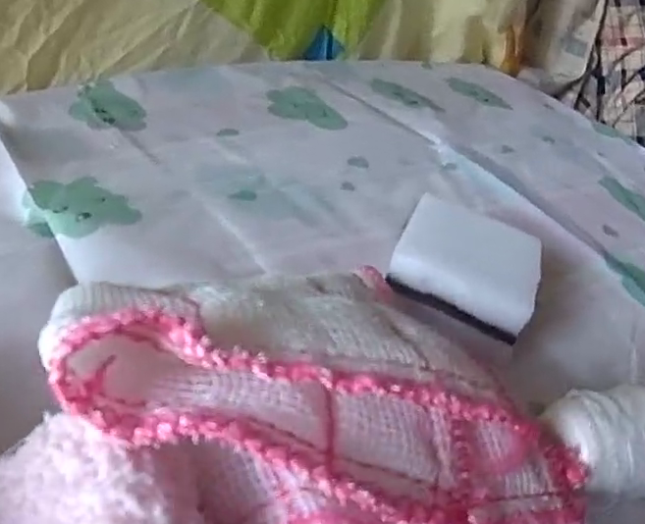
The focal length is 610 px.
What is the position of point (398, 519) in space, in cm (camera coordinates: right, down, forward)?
(1.5, 4.3, 9.7)

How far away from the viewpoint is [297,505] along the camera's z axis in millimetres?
93

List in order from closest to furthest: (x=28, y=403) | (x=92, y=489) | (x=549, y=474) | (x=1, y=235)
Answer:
(x=92, y=489) < (x=549, y=474) < (x=28, y=403) < (x=1, y=235)

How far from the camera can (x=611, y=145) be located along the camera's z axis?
1.531 ft

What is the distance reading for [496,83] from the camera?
1.727 ft

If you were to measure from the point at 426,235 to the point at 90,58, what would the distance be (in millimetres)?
276

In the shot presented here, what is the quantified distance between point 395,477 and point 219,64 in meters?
0.38

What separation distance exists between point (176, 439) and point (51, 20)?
1.132ft

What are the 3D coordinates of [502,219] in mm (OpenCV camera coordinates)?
(94, -25, 304)

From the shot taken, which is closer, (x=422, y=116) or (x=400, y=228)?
(x=400, y=228)

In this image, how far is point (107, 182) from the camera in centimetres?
26.5

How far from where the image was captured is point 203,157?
11.82 inches

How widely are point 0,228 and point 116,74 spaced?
20.1 cm

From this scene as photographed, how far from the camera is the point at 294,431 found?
9.9 centimetres

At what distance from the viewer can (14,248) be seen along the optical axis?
21.5 centimetres

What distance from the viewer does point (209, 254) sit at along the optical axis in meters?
0.23

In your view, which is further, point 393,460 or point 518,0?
point 518,0

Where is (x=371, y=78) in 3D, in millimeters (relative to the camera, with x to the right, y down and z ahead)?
(45, -142, 457)

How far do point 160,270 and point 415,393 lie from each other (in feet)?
0.43

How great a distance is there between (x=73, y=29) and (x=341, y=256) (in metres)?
0.25

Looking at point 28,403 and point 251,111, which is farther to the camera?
point 251,111

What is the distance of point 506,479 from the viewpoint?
0.360ft

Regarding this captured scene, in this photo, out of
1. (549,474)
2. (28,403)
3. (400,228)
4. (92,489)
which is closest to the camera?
(92,489)
